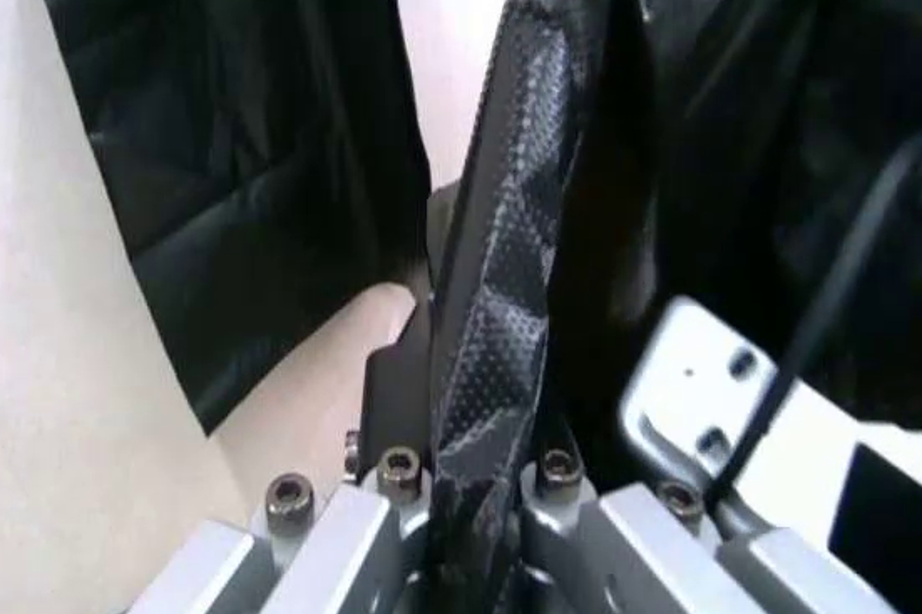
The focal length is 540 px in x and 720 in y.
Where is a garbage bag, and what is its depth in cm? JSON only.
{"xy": [236, 61], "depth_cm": 38.5}
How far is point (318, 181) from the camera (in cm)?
45.7
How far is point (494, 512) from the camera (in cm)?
9.0
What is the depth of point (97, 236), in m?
0.395
